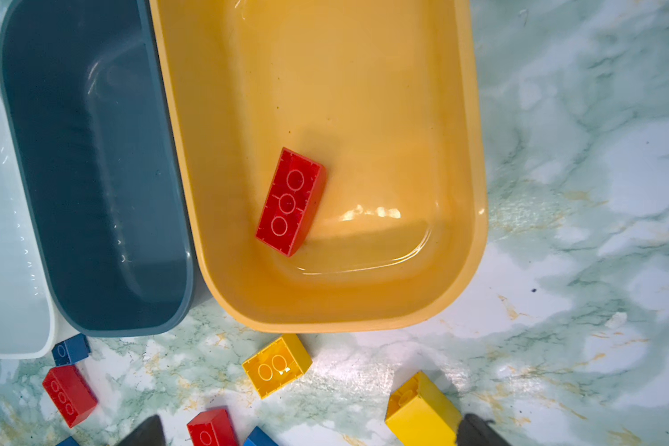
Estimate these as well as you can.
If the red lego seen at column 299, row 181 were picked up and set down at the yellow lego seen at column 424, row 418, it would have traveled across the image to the right.
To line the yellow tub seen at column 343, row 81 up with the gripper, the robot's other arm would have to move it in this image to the left.
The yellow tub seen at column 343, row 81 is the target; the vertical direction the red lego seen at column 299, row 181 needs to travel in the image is up.
